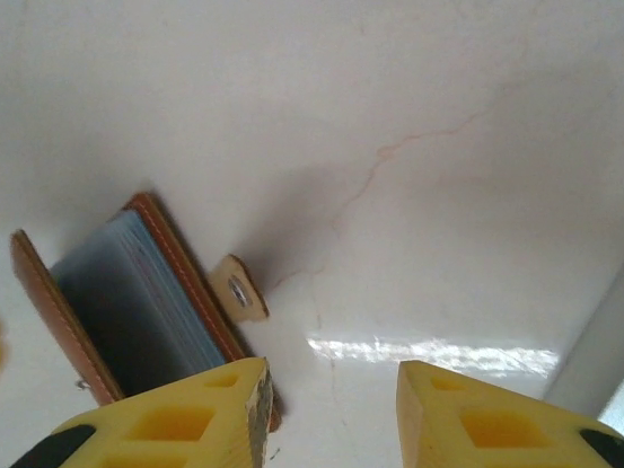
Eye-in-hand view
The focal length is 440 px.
I'm wondering how far the spot at pixel [313, 381] is from the spot at pixel [421, 21].
(A) 518mm (B) 123mm (C) 60mm (D) 253mm
(B)
I'm wondering how far the spot at pixel [386, 183] is from the spot at pixel [292, 376].
(A) 81mm (B) 53mm (C) 34mm
(A)
I'm wondering how far the spot at pixel [199, 190] is from the spot at pixel [375, 354].
(A) 86mm (B) 254mm (C) 50mm (D) 147mm
(A)
Given the spot at pixel [313, 381] and the spot at pixel [421, 21], return the one farther from the camera.
(A) the spot at pixel [421, 21] (B) the spot at pixel [313, 381]
(B)
Give me the depth of the spot at pixel [546, 10].
(A) 172mm (B) 103mm
(B)
Work out whether the spot at pixel [386, 183] or the spot at pixel [292, 376] is the more distant one.
(A) the spot at pixel [386, 183] (B) the spot at pixel [292, 376]
(B)
Say the depth of the spot at pixel [199, 190].
(A) 241mm (B) 112mm (C) 164mm (D) 354mm
(C)
